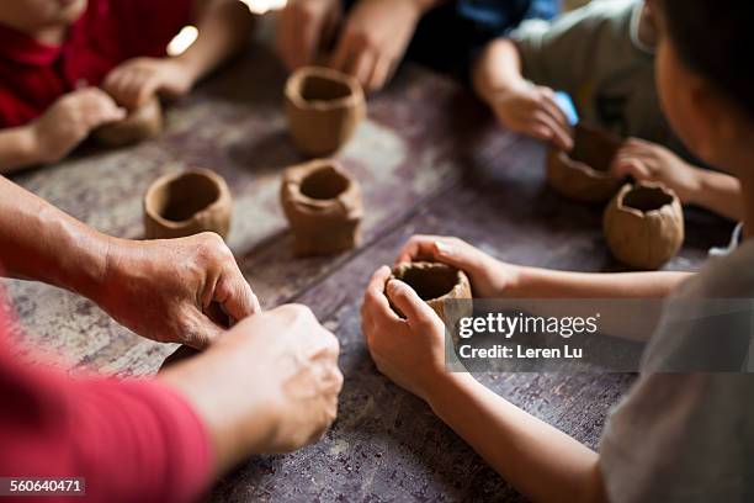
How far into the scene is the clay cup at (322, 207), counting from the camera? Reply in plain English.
The clay cup at (322, 207) sits 92.3 cm from the camera.
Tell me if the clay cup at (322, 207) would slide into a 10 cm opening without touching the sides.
Yes
